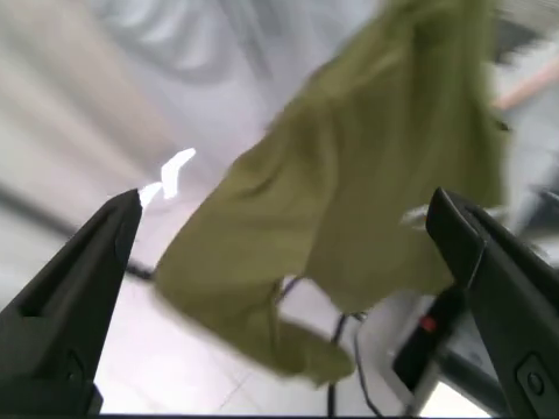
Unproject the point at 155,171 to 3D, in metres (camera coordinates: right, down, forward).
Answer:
(-0.528, -0.160, 1.569)

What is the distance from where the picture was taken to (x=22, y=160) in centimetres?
112.9

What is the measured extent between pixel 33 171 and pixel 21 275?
16.31 inches

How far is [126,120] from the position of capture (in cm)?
134.2

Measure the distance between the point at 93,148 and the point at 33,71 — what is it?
0.33 metres

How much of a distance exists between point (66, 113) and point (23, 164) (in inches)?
8.38

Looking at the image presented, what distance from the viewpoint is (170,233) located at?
147.6cm

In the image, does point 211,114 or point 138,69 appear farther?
point 211,114

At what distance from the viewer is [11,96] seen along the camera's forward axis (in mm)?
1015

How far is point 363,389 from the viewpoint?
0.87 meters

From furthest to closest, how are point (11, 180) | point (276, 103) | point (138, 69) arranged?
point (11, 180) > point (276, 103) > point (138, 69)

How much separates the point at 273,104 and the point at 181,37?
0.23m

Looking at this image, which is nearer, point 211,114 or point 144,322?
point 211,114

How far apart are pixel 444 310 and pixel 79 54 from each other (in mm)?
1231

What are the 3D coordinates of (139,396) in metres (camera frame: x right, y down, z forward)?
(-0.473, 0.631, 1.227)

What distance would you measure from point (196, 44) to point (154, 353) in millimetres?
1055

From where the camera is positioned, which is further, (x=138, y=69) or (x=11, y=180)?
(x=11, y=180)

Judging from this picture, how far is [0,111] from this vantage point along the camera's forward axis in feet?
3.33

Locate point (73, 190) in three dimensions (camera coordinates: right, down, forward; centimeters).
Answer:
(-74.9, -7.0, 131.8)

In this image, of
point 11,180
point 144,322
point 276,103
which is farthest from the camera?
point 144,322

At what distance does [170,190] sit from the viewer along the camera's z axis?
1568 millimetres

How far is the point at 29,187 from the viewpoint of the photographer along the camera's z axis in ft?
3.90

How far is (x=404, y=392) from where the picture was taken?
2.721ft
